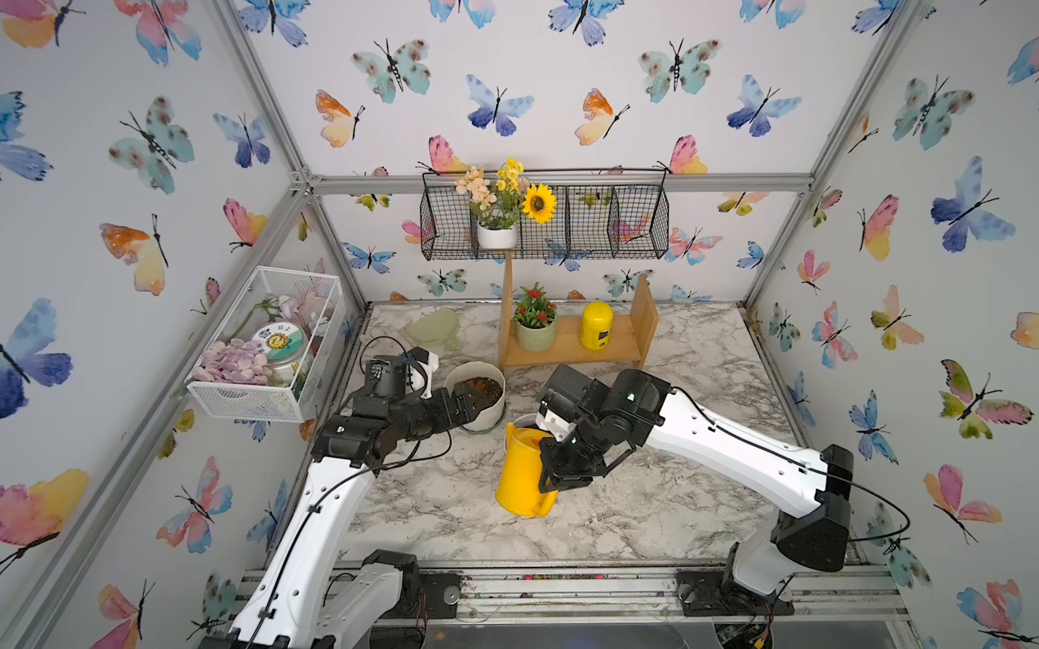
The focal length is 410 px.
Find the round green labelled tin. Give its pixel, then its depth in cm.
(279, 342), 66.7 cm
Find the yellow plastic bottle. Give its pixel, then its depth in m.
(597, 317), 0.959 m
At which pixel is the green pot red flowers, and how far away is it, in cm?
(535, 315), 93.8 cm
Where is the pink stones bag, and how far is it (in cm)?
(235, 360), 60.6 cm
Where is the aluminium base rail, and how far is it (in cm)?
(490, 591), 76.8 cm
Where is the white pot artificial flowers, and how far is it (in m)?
(497, 208), 0.968 m
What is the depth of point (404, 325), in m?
1.18
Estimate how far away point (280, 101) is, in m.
0.84
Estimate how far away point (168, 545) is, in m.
0.63
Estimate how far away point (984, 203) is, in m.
0.60
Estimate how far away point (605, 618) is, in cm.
72.9
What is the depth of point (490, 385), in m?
0.96
